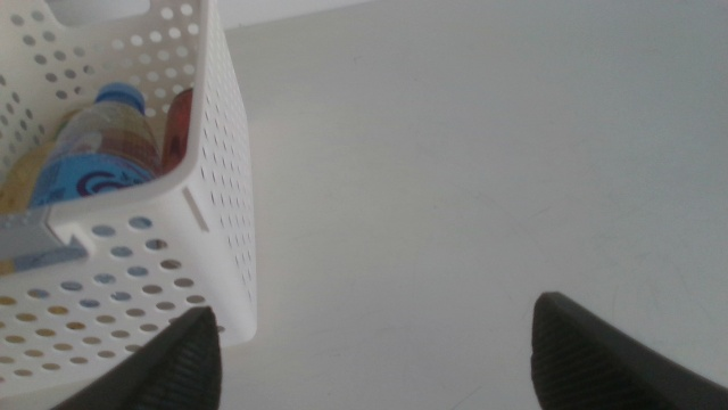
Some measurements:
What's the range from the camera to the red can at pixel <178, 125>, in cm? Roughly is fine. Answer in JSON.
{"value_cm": 38}

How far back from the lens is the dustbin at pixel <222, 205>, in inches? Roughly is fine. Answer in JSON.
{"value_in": 10}

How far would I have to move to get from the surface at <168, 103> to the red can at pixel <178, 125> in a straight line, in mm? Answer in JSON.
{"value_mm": 88}

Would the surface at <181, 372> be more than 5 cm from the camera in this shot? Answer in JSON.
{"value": true}

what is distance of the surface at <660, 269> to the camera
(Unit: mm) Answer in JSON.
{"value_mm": 308}

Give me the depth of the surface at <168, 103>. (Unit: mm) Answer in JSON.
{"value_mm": 452}

